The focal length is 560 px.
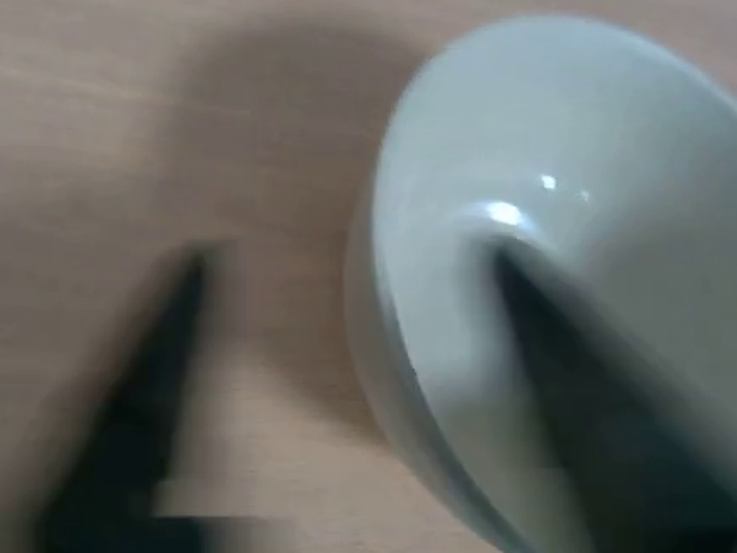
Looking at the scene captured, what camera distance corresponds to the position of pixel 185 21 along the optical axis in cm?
18.6

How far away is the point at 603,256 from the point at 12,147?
7.90 inches

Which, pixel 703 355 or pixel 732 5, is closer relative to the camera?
pixel 703 355

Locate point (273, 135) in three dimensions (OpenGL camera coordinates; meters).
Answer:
(-0.033, 0.048, -0.190)

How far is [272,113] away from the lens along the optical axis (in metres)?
0.192

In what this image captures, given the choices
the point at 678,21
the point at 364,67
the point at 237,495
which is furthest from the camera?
the point at 678,21

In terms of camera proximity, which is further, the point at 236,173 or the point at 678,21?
the point at 678,21

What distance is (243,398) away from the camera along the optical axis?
0.165 metres

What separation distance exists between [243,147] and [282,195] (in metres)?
0.021

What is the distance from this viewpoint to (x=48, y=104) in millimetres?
160

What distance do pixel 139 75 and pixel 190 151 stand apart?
0.098ft

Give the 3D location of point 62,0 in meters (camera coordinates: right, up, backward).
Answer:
(-0.098, 0.089, -0.169)

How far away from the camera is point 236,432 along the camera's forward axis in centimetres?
16.2

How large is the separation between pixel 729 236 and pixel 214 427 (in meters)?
0.168

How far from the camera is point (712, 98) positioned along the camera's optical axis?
17.1cm

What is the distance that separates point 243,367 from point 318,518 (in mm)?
50

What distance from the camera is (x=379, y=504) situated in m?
0.175

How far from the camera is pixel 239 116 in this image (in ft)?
0.610

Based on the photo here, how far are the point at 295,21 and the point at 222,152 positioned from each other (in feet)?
0.206

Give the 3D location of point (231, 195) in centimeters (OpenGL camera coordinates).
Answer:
(-4.5, 2.6, -17.8)

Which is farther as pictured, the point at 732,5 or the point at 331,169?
the point at 732,5

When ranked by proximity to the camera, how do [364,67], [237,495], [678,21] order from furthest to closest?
[678,21] > [364,67] > [237,495]

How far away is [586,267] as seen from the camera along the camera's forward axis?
0.706ft
